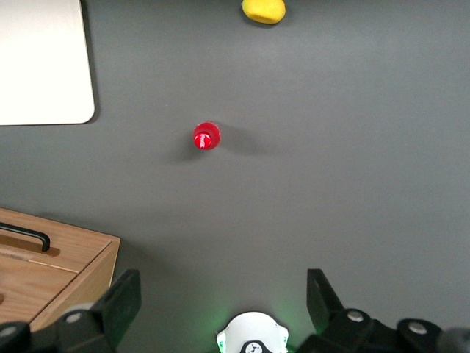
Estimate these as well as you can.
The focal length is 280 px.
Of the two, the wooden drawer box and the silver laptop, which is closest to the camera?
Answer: wooden drawer box
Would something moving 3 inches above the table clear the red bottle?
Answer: No.
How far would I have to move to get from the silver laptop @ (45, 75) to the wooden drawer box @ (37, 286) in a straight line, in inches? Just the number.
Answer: 16.3
